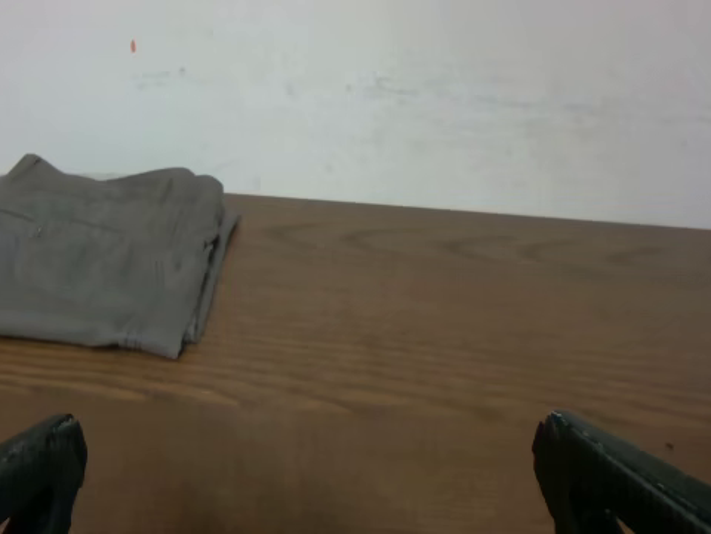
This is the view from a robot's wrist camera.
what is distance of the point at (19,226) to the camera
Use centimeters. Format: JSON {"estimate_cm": 40.7}
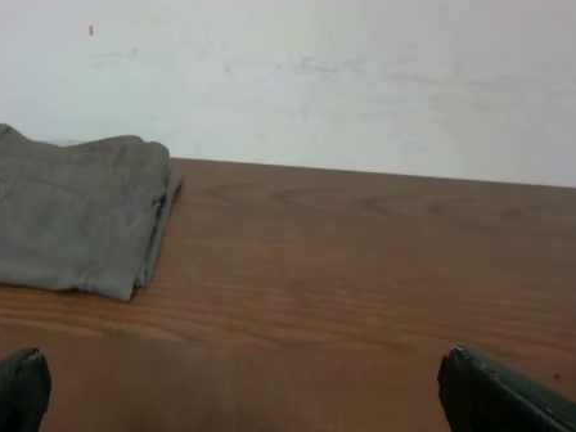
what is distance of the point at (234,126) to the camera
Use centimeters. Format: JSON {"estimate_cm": 57.7}
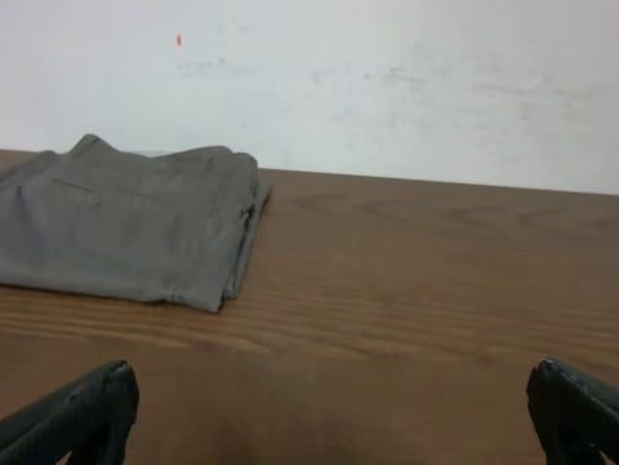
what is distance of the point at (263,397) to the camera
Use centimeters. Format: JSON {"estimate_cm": 28.6}
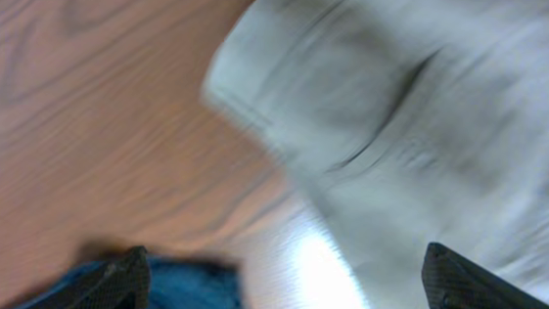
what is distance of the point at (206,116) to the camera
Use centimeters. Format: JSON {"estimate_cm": 28.8}
